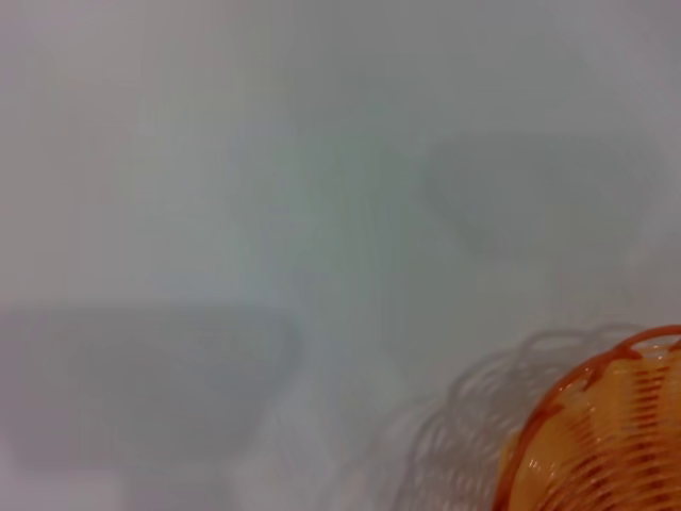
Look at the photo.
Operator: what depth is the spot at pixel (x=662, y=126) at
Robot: The distance from the camera to the spot at pixel (x=662, y=126) is 27.3 centimetres.
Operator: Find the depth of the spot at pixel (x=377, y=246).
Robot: The depth of the spot at pixel (x=377, y=246) is 22.4 centimetres.
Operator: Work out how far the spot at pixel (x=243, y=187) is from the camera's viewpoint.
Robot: The depth at the spot at pixel (x=243, y=187) is 22.2 centimetres.
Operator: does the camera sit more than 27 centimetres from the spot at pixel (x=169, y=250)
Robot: No.
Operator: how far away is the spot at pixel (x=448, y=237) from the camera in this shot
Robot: The range from the camera to the spot at pixel (x=448, y=237) is 23.0 centimetres.
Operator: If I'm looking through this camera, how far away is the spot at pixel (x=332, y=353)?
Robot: As far as I can tell, the spot at pixel (x=332, y=353) is 20.7 centimetres from the camera.
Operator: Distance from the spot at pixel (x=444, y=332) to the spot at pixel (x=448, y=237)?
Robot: The spot at pixel (x=448, y=237) and the spot at pixel (x=444, y=332) are 3.5 centimetres apart.
